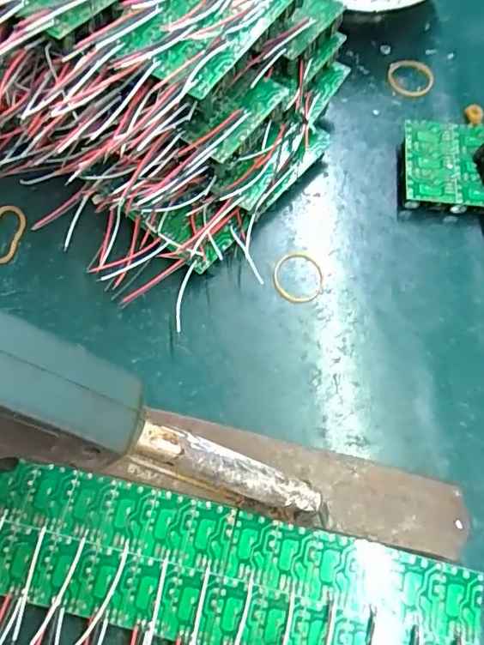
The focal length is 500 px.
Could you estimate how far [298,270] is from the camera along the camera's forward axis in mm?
280

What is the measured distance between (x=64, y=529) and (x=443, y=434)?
0.617 feet

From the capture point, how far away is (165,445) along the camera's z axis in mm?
158

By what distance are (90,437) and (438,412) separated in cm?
18.8

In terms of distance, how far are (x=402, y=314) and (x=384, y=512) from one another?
4.17 inches

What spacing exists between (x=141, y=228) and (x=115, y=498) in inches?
5.55

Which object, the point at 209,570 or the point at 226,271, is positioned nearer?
the point at 209,570

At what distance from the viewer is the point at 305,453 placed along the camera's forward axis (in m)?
0.23

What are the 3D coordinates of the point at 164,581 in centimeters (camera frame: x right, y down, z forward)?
(-3.4, 11.3, 21.6)

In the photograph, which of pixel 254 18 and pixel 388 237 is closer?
pixel 254 18

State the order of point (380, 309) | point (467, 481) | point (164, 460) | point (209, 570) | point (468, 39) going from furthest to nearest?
point (468, 39) → point (380, 309) → point (467, 481) → point (209, 570) → point (164, 460)

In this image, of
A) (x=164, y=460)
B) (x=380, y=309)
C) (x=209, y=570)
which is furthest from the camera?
(x=380, y=309)

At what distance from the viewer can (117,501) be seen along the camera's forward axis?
0.23 m

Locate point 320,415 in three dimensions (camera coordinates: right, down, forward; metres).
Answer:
(0.040, 0.048, 0.255)

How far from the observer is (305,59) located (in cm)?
26.8

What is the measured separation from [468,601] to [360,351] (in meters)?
0.12

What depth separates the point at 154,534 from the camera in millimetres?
222

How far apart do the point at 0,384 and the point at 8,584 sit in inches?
5.43

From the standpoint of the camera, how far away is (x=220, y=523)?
0.22 metres

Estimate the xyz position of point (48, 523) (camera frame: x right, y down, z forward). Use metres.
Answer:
(-0.087, 0.090, 0.223)

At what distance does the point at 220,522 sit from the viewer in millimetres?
224

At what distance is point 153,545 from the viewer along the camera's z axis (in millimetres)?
221

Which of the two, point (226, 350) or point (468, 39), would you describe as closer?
point (226, 350)
